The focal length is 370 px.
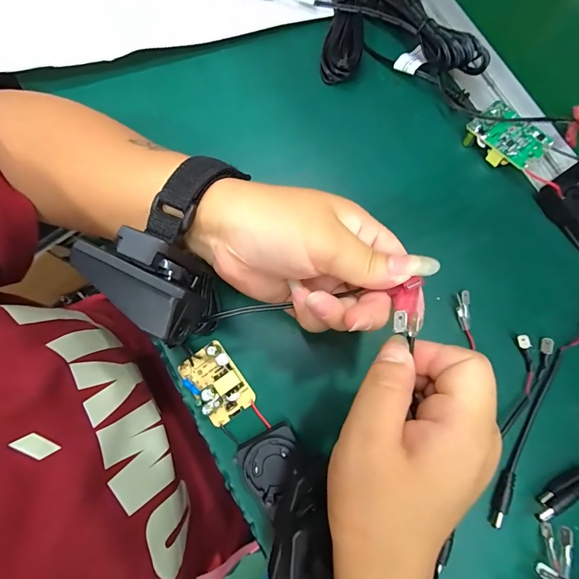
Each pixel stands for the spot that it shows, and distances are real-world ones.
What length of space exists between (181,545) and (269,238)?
0.669 ft

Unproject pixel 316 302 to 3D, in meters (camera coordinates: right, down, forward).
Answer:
(0.013, 0.006, 0.181)

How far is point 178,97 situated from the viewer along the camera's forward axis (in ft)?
1.052

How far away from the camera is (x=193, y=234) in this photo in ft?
0.642

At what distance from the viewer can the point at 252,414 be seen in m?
0.258

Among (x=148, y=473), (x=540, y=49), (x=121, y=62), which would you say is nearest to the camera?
(x=148, y=473)

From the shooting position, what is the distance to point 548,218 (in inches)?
10.42

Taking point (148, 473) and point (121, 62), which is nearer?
point (148, 473)

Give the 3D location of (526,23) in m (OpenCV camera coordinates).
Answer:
(0.590, -0.660, 0.921)

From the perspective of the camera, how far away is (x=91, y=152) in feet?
0.701

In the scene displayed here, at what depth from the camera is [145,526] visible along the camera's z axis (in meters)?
0.217

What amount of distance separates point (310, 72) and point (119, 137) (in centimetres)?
16.8

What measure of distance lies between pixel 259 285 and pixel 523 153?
0.675ft

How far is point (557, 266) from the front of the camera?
0.848 feet

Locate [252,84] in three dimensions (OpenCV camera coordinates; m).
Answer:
(-0.031, -0.174, 0.315)

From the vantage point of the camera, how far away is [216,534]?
1.161ft

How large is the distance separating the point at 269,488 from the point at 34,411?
143mm

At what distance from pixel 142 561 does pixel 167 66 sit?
1.141ft

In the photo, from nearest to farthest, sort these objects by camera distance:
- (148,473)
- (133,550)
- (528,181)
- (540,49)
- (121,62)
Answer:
(133,550), (148,473), (528,181), (121,62), (540,49)

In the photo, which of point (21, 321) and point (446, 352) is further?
point (21, 321)

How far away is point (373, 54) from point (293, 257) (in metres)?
0.211

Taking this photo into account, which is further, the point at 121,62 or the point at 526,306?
the point at 121,62

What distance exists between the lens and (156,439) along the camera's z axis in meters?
0.257
